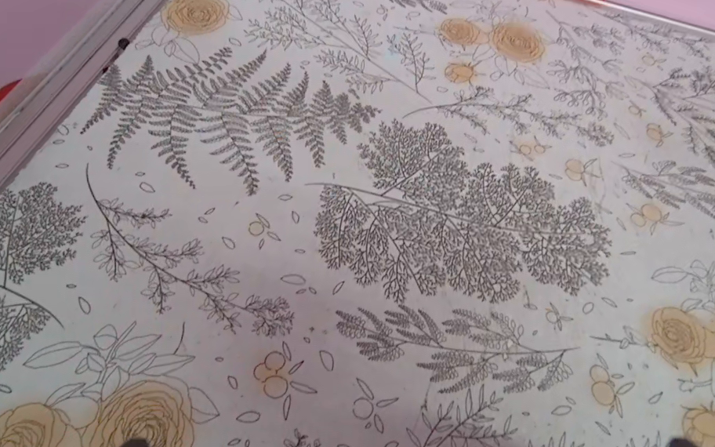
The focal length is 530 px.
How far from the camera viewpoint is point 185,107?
0.30 metres

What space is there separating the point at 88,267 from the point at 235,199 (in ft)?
0.23

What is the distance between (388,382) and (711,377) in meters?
0.15

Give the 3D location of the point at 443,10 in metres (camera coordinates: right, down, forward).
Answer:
(0.063, -0.145, 0.364)

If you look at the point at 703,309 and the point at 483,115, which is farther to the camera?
the point at 483,115

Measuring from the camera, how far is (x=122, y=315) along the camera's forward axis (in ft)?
0.80

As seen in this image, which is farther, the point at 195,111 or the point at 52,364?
the point at 195,111

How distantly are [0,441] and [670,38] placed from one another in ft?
1.46

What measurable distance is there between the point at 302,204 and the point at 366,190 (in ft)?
0.11

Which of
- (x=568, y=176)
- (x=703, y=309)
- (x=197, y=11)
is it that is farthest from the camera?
(x=197, y=11)

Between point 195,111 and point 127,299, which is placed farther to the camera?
point 195,111

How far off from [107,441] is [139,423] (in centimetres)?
1.2

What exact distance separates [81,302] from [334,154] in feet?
0.44

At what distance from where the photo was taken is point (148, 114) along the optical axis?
30.1 cm

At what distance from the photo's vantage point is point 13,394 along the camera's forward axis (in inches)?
8.97

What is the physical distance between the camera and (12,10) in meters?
0.32

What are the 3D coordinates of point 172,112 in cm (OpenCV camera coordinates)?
(-10.2, -6.0, 30.3)

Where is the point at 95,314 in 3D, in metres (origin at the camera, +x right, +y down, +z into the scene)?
(-0.110, 0.035, 0.244)

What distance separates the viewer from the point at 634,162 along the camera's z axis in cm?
30.1

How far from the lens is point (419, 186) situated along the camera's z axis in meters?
0.28

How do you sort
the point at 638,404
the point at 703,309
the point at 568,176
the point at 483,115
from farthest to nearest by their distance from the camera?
the point at 483,115
the point at 568,176
the point at 703,309
the point at 638,404

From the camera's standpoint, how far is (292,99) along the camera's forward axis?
0.31 m

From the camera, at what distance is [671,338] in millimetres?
246
